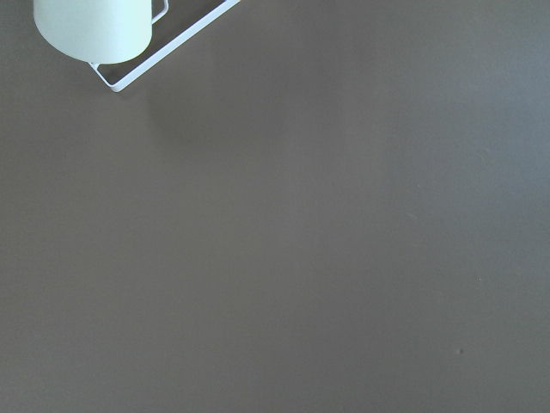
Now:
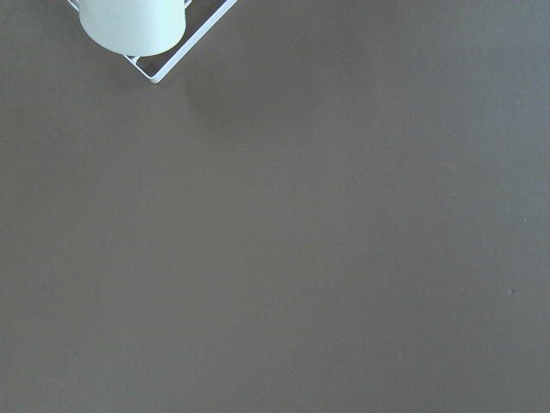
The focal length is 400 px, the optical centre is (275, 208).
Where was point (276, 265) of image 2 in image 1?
[221, 299]
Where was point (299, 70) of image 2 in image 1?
[269, 99]
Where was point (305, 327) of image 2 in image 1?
[244, 369]
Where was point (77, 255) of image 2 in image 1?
[3, 265]
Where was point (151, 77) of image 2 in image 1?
[112, 85]
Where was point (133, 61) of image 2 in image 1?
[94, 66]
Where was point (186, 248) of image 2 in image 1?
[126, 271]
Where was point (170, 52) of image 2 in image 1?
[135, 62]
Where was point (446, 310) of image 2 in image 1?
[392, 364]
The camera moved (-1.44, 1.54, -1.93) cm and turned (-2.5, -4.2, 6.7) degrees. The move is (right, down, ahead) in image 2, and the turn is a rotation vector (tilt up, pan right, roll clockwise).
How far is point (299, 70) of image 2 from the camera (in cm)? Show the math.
Same point in image 1: (269, 99)
Lens distortion: small
Corrected for the turn = (269, 99) rotated by (2.5, 4.2, -6.7) degrees = (285, 80)
Parallax in x = 285 − 299 = -14 px
Pixels from centre = 285 − 275 = 10 px
Depth = (focal length × move right − pixels from centre × move ahead) / parallax = (400 × (-1.44) − 10 × (-1.93)) / (-14) = (-576 − (-19.3)) / (-14) = -556.7 / (-14) = 39.8 cm
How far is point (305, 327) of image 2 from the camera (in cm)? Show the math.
Same point in image 1: (244, 369)
Lens distortion: small
Corrected for the turn = (244, 369) rotated by (2.5, 4.2, -6.7) degrees = (291, 350)
Parallax in y = 350 − 327 = 23 px
Pixels from centre = 350 − 208 = 142 px
Depth = (focal length × move down − pixels from centre × move ahead) / parallax = (400 × 1.54 − 142 × (-1.93)) / 23 = (616 − (-274.06)) / 23 = 890.06 / 23 = 38.7 cm
